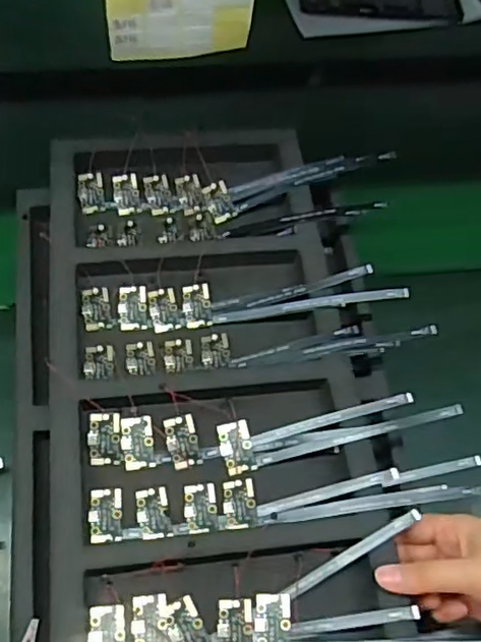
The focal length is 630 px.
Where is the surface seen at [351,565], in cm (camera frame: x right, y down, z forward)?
(7.2, 15.8, 40.1)

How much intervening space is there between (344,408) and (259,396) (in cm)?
6.2

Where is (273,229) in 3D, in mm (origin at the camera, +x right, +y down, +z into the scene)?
(27, -76, 531)

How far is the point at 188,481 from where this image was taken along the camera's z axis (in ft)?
1.43

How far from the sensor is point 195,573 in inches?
15.74

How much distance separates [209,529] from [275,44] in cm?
70.7

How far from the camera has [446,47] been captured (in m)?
0.91

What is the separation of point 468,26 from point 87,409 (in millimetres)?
805

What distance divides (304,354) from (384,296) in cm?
8.8

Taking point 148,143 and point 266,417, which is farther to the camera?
point 148,143

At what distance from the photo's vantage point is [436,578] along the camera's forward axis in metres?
0.38

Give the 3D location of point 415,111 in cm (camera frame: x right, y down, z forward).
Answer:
(25.1, -30.0, 92.9)

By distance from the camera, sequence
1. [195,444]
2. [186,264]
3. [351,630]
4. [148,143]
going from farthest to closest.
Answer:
[148,143] > [186,264] > [195,444] > [351,630]

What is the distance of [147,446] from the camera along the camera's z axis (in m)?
0.44

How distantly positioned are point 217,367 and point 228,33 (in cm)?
22.6

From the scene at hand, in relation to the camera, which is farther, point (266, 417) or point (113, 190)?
point (113, 190)

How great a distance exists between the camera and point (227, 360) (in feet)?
1.58

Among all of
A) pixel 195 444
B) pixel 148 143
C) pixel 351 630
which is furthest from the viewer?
pixel 148 143

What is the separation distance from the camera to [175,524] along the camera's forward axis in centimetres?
41.8

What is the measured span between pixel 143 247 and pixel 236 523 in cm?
23.2

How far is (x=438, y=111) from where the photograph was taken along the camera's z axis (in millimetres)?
943

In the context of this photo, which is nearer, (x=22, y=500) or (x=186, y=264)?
(x=22, y=500)

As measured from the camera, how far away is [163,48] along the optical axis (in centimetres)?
41.2
